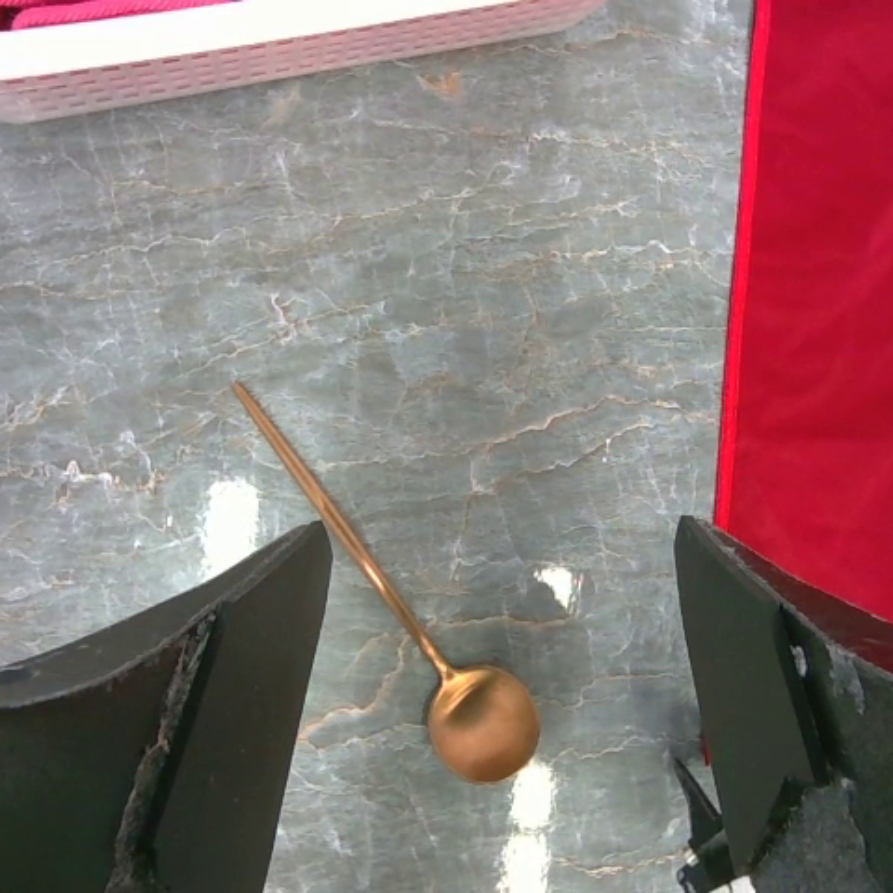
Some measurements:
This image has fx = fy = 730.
Depth estimate for the white basket @ (x=92, y=66), please. The distance from the camera to the white basket @ (x=92, y=66) is 22.6 centimeters.
Is the spoon handle @ (x=285, y=451) less than 50 centimeters from the gripper's fingertips? Yes.
What's the lateral misalignment of the white basket @ (x=92, y=66) relative to the jaws? The off-center distance of the white basket @ (x=92, y=66) from the gripper centerline is 12.9 centimeters to the left.
